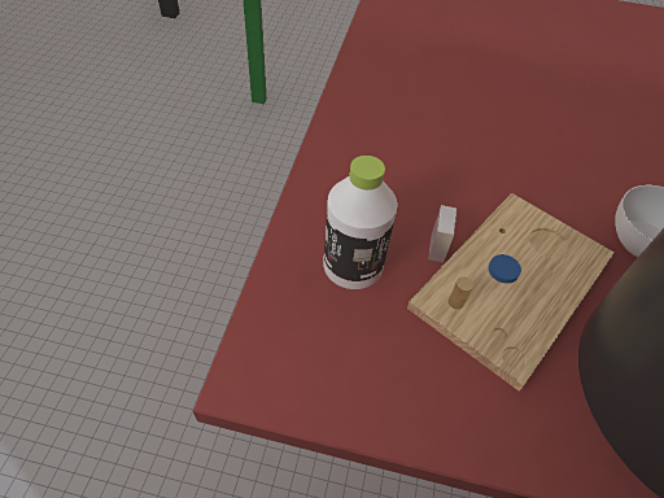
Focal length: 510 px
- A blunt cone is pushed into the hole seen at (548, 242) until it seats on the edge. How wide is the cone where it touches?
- 4.3 cm
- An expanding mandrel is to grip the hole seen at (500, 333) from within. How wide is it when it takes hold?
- 1.3 cm
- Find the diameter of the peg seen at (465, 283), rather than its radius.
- 1.6 cm
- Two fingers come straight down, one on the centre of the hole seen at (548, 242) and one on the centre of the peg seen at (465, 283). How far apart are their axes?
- 14.4 cm
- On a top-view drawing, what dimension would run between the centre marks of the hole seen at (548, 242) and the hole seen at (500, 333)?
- 14.1 cm
